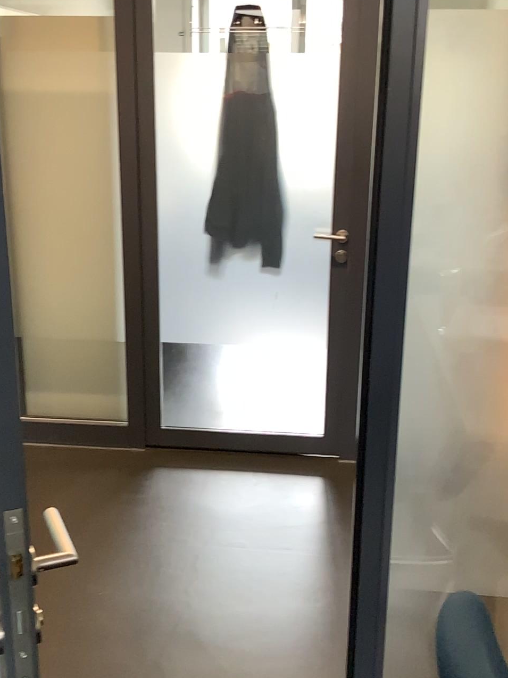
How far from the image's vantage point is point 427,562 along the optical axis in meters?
1.94

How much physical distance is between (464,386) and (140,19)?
232 centimetres

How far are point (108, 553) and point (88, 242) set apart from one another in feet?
4.74

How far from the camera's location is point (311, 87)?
345 centimetres

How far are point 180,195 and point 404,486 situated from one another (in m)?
2.08

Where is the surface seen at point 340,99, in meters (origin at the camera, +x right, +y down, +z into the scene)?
(0.35, -0.97, 3.43)

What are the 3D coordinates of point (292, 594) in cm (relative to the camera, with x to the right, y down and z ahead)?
(13, 84, 281)

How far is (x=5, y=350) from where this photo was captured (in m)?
0.95

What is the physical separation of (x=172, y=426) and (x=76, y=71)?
1606 mm

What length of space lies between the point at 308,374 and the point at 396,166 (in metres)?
2.20

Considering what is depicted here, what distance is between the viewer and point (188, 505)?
3.42m

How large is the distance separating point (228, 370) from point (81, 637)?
1.55 meters

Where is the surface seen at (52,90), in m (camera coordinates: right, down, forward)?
(-0.86, -1.06, 3.62)

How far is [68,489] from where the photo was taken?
140 inches

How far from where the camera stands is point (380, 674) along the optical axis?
2.29 metres

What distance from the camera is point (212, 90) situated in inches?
139

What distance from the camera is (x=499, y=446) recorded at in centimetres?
184

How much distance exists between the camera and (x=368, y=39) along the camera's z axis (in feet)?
11.0
